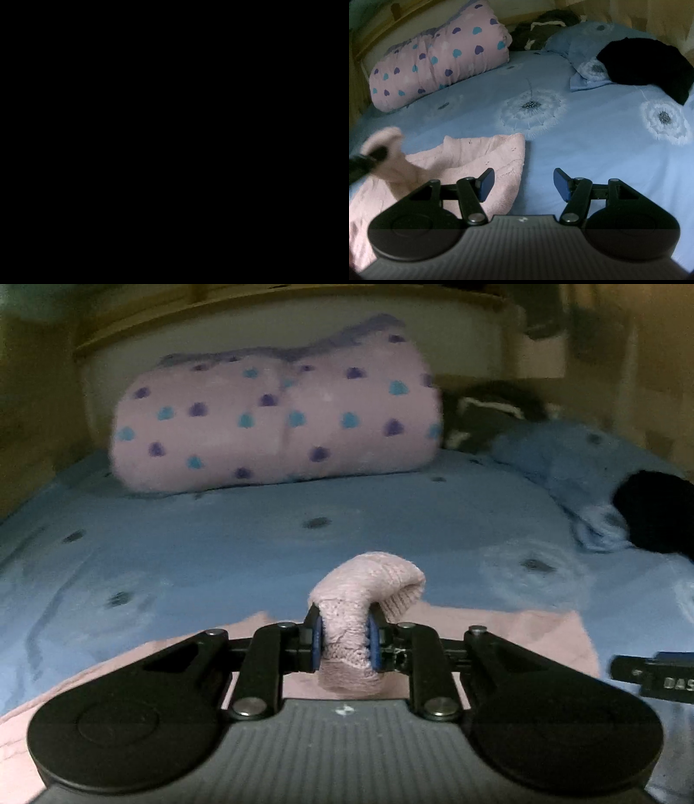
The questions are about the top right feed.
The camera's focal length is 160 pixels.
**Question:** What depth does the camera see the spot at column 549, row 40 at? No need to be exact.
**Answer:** Around 0.78 m.

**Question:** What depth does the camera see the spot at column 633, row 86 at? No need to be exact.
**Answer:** Around 0.34 m.

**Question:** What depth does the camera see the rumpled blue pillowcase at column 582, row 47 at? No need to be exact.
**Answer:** Around 0.53 m.

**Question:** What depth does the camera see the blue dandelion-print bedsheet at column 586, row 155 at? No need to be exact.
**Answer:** Around 0.23 m.

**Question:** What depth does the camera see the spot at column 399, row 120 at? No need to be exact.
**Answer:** Around 0.59 m.

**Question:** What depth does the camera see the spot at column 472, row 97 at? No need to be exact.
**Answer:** Around 0.55 m.

